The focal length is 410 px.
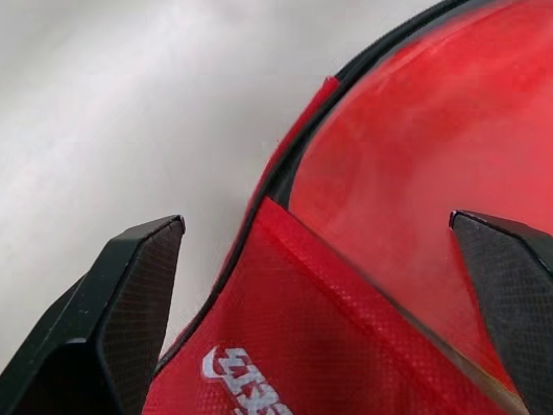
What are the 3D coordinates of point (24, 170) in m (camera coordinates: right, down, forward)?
(-0.134, -0.020, 0.215)

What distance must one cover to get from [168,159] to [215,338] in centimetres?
9.7

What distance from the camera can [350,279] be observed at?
10.8cm

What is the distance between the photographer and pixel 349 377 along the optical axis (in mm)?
100

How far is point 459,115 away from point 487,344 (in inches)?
2.63

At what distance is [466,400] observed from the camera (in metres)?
0.088

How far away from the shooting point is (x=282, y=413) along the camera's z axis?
10.2 centimetres

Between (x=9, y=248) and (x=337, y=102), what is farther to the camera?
(x=9, y=248)

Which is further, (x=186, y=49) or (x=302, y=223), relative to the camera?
(x=186, y=49)

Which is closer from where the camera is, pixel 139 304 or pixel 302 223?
pixel 139 304

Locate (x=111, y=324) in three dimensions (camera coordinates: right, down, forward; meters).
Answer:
(-0.026, 0.018, 0.064)

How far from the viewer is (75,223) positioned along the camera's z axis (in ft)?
0.617

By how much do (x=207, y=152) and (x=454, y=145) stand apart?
4.13 inches

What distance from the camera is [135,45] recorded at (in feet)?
0.774

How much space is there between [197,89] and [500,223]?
0.523ft

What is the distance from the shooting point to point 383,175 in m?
0.122

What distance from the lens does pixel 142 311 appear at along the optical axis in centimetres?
7.6
